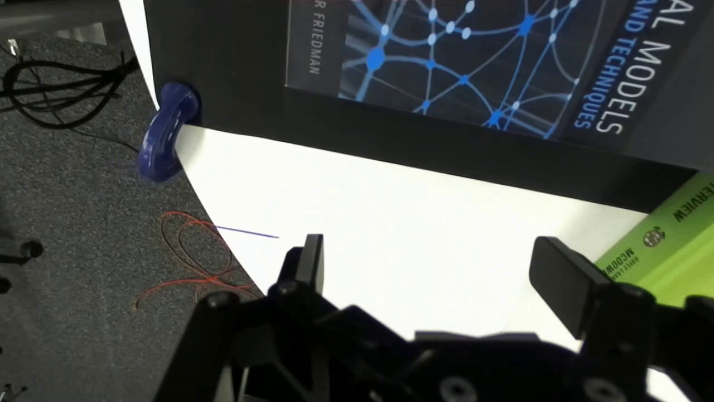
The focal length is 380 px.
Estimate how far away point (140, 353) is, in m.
1.87
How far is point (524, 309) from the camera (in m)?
0.37
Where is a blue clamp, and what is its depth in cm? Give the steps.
Location: (164, 136)
Edges: (153, 181), (187, 84)
Size in pixels = √((187 - 153)² + (181 - 84)²) = 103 px
Physical size ≈ 8.7 cm
Distance = focal length × physical size / size in pixels = 380 × 8.7 / 103 = 32.1 cm
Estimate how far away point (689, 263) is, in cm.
26.4
